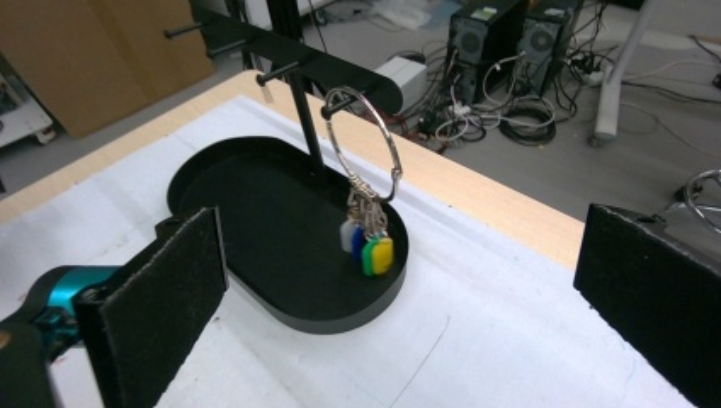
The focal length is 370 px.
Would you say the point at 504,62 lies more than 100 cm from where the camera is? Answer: yes
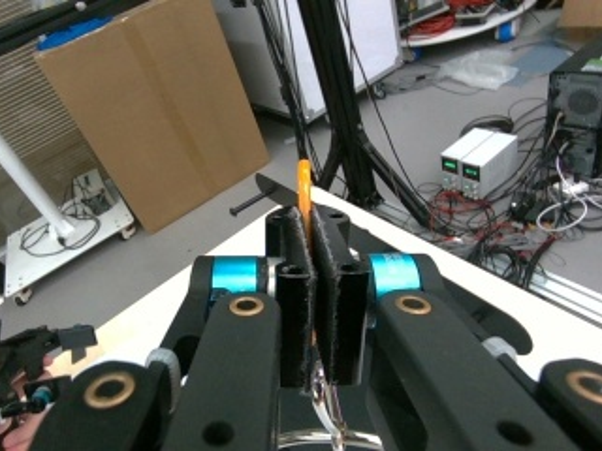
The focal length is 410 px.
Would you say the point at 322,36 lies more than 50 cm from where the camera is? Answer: yes
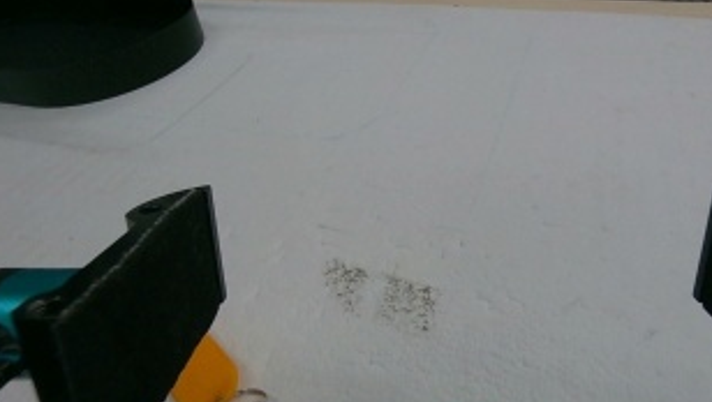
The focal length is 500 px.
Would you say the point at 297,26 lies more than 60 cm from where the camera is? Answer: no
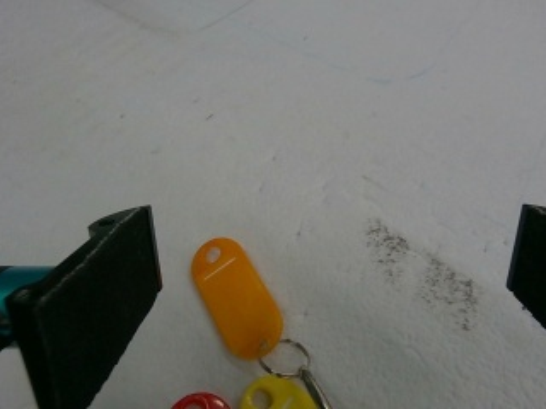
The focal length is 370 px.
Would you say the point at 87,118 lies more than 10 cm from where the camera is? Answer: yes
